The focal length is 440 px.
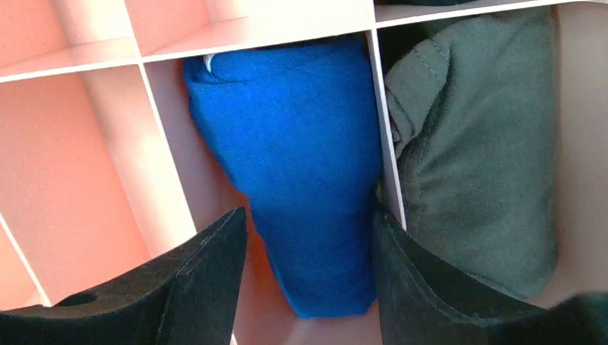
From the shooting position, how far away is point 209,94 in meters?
0.122

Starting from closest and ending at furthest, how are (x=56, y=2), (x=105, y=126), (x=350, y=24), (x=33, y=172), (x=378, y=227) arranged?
1. (x=350, y=24)
2. (x=378, y=227)
3. (x=33, y=172)
4. (x=56, y=2)
5. (x=105, y=126)

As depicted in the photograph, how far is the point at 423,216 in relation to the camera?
0.142m

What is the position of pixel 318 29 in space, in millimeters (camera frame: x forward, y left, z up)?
(112, -4, 37)

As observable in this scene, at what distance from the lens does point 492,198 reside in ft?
0.435

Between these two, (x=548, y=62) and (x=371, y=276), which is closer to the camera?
(x=548, y=62)

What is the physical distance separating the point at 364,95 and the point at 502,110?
0.040m

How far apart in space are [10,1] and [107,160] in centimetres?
7.1

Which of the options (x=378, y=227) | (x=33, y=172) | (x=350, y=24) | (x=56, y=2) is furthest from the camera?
(x=56, y=2)

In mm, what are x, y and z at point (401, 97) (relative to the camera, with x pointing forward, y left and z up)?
(119, -27, 21)

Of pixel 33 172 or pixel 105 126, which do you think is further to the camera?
pixel 105 126

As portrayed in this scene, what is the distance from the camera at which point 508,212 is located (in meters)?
0.134

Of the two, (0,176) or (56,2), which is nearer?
(0,176)

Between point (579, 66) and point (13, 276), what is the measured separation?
244 millimetres

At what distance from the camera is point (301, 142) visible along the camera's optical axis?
0.411 ft

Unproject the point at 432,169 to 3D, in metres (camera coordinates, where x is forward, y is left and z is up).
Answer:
(0.134, -0.040, 0.001)

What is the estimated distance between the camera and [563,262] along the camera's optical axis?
151 millimetres

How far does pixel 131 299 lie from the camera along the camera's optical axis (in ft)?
0.247

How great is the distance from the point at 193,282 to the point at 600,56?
115 mm

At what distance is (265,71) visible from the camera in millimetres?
118

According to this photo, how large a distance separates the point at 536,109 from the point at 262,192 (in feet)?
0.275

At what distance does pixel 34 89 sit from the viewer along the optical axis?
15.4cm

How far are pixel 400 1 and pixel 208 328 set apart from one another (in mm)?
99
